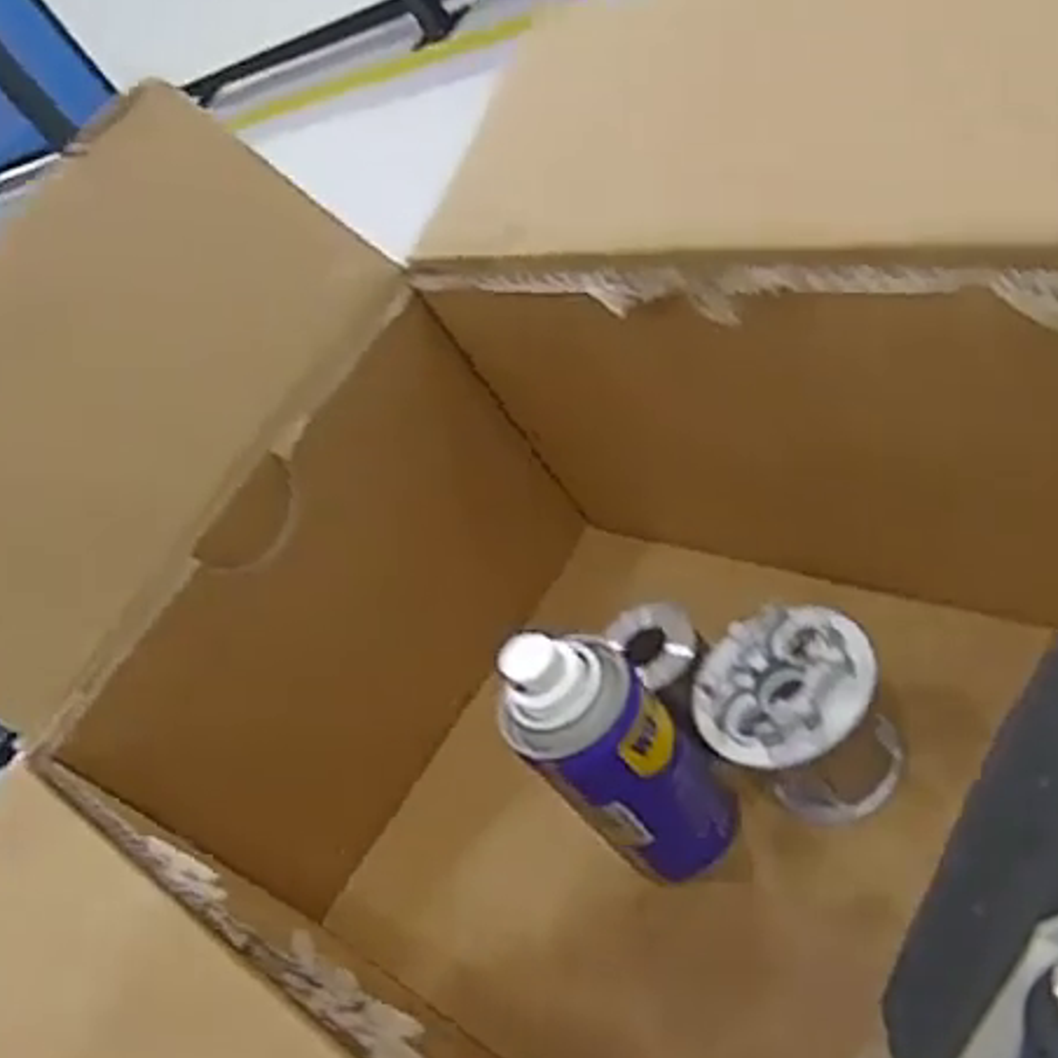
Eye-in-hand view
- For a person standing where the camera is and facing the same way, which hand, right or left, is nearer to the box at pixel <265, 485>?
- Left.
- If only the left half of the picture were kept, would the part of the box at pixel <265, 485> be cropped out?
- No.
